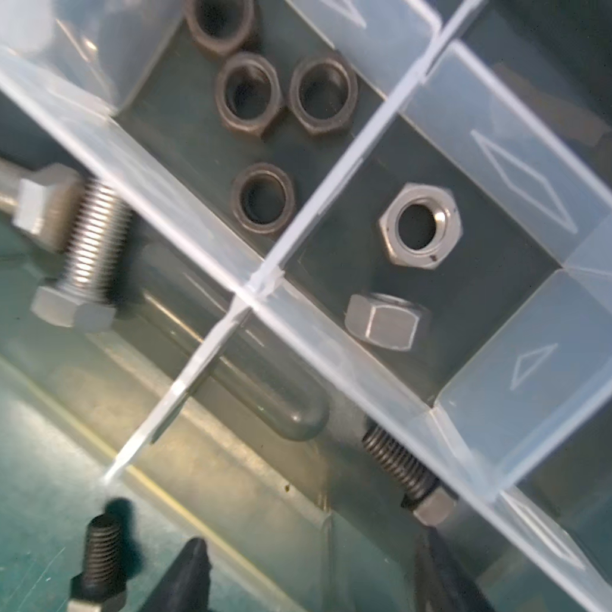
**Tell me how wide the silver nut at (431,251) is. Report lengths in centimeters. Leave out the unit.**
2.6

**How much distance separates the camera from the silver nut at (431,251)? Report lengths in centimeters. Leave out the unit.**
12.6

